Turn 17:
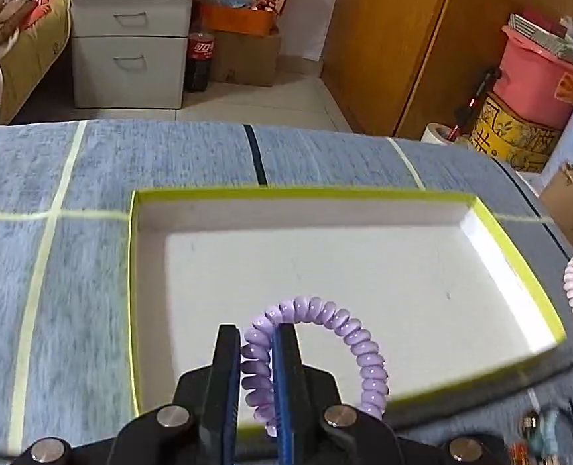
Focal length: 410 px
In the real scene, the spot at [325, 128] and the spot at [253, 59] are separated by 40.6 centimeters, point to point.
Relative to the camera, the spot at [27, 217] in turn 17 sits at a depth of 24.4 centimeters.
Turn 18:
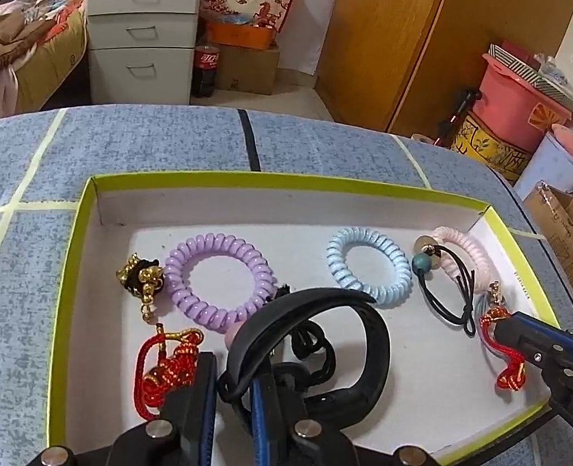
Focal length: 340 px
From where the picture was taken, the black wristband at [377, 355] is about 13.1 centimeters away.
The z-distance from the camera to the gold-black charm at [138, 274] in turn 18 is 13.5 centimeters.
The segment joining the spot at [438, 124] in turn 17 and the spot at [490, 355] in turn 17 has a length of 103.6 centimeters.
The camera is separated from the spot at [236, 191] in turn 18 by 17.7 centimeters.
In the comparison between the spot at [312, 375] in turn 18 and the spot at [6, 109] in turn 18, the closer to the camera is the spot at [312, 375] in turn 18.
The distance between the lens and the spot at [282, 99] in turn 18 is 151.7 centimeters.
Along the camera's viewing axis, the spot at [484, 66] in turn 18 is 85.0 centimeters out.
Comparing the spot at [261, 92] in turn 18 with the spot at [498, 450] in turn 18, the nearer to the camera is the spot at [498, 450] in turn 18.
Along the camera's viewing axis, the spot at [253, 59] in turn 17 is 150.4 centimeters out.
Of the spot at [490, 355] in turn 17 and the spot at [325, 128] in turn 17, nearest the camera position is the spot at [490, 355] in turn 17.
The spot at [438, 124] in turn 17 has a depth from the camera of 114.5 centimeters.
